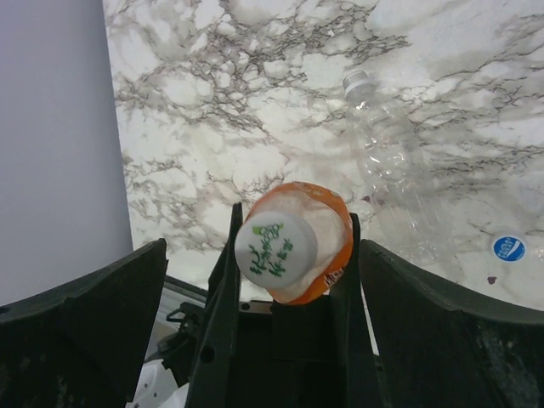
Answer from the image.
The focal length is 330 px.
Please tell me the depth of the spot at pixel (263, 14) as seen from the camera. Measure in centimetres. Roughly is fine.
~43 centimetres

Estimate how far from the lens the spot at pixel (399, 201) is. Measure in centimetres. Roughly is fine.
~38 centimetres

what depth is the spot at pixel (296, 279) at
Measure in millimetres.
~122 millimetres

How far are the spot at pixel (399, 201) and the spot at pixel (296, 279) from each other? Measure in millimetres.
~293 millimetres

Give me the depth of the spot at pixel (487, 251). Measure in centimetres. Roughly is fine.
~34 centimetres

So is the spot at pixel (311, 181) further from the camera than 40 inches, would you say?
No

